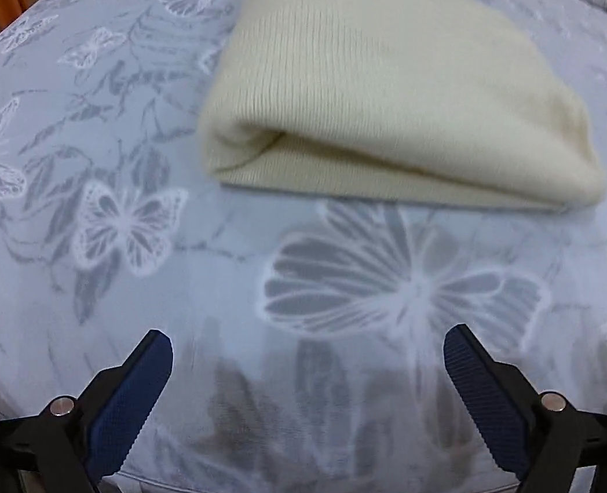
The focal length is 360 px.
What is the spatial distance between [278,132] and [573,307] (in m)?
0.20

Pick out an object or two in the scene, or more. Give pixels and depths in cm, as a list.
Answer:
- cream knitted garment (394,95): 14.6 cm
- pale blue butterfly-print cover (74,141): 19.9 cm

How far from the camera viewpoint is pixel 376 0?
182mm

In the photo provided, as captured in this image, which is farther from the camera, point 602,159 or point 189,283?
point 602,159

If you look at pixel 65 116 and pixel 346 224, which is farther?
pixel 65 116

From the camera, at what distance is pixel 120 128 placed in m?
0.20

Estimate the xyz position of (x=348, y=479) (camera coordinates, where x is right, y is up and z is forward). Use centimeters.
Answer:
(1.9, -10.2, 13.1)

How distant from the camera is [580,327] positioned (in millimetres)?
162

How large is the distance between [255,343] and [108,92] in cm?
21.5

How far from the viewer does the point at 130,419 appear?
0.266 ft

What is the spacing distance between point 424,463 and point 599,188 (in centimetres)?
19.8

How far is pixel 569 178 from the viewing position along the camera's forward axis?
0.17m

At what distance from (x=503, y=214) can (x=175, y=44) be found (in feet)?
0.94

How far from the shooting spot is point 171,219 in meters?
0.18

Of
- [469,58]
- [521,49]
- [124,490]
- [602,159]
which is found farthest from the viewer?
[602,159]

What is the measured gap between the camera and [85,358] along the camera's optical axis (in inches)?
5.47

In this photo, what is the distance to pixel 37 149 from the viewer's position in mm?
194

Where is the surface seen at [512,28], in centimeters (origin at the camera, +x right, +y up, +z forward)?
(18.8, 19.3, 23.5)
